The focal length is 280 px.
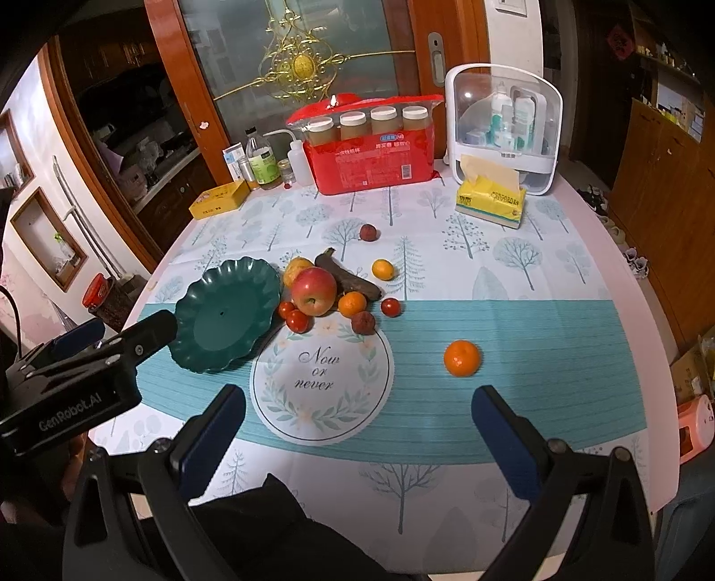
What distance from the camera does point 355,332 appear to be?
38.5 cm

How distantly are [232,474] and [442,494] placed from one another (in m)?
0.262

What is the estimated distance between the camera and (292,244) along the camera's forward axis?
533 millimetres

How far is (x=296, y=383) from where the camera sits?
1.158 ft

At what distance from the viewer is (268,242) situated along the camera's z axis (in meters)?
0.554

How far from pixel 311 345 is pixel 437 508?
0.272 meters

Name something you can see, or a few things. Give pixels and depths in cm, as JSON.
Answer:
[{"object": "lone orange", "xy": [462, 358], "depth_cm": 30.0}, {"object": "worktop", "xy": [581, 287], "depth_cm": 35.2}]

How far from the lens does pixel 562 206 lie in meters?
0.480

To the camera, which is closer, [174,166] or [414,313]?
[414,313]

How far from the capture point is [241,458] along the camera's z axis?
296mm

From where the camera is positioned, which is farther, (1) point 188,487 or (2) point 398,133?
(2) point 398,133

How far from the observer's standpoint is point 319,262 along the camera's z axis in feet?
1.461

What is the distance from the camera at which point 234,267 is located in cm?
49.4

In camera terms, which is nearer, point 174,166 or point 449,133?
point 449,133

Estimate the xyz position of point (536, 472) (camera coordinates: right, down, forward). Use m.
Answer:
(0.055, 0.051, 0.059)

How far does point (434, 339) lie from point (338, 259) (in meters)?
0.226

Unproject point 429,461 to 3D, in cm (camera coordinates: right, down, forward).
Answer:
(7.9, 17.2, 26.5)

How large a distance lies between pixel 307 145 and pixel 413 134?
229 mm
